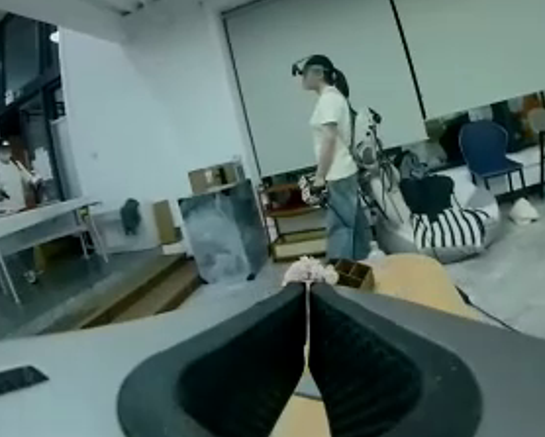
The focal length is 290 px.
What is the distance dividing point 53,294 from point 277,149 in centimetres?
256.0

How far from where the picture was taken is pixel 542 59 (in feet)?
6.410

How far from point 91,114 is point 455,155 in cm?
444.2

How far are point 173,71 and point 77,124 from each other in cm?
168.9

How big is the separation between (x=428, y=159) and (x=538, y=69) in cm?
153.1

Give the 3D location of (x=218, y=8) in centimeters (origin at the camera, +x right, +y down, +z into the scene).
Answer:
(-64.7, -219.8, 263.3)

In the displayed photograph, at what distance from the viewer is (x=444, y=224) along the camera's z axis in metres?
1.989

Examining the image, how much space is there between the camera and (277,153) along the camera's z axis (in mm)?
3080

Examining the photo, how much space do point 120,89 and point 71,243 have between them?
86.49 inches

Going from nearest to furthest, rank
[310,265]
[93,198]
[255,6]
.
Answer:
1. [310,265]
2. [255,6]
3. [93,198]

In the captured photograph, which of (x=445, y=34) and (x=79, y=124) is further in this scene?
(x=79, y=124)

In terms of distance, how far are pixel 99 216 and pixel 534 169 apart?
4782mm

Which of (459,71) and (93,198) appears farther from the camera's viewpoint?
(93,198)

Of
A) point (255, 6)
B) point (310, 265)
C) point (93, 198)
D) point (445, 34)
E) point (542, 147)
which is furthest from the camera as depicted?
point (93, 198)

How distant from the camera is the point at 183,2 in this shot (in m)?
2.594

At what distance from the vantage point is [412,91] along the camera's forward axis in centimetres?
247.5

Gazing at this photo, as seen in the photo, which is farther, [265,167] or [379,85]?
[265,167]

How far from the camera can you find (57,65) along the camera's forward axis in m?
3.685

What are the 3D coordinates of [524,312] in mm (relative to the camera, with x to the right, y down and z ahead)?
(1209, 548, 1197)

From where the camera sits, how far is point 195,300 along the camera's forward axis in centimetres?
258.2

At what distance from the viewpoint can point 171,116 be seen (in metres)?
3.080

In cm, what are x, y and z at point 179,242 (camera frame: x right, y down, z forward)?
(-106.1, 29.0, 343.6)

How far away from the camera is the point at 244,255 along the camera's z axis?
264.9 cm
